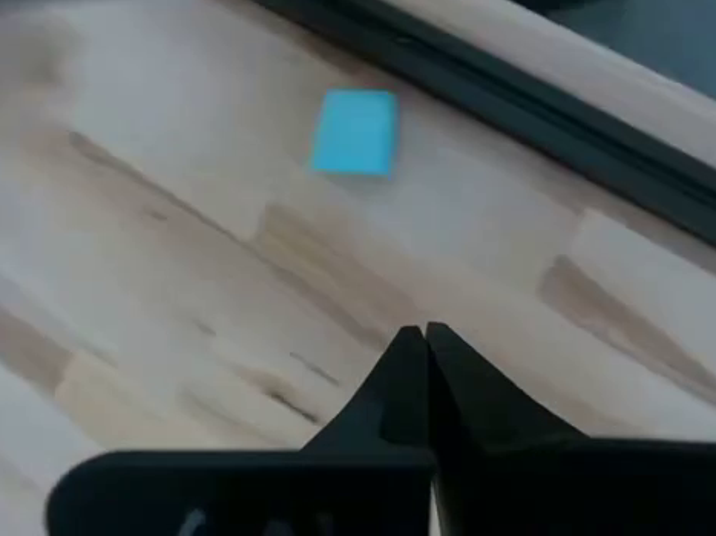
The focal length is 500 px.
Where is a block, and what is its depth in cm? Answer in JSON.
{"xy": [354, 134], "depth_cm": 19.5}
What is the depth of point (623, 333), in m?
0.187
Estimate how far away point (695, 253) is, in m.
0.180
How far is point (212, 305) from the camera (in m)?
0.230
